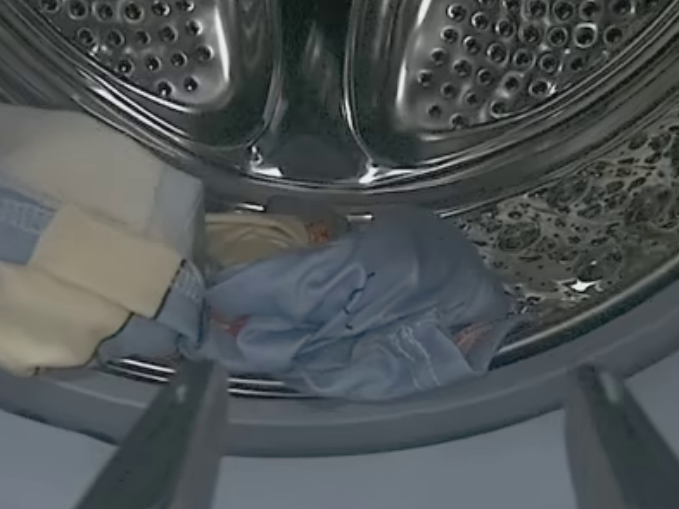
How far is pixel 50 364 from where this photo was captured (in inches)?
10.11

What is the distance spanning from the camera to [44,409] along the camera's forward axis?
0.867 feet

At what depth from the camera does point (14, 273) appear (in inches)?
10.07

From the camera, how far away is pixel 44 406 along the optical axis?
0.866 feet

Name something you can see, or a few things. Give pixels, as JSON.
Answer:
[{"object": "clothes", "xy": [187, 278]}]

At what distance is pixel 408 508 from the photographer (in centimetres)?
22.4
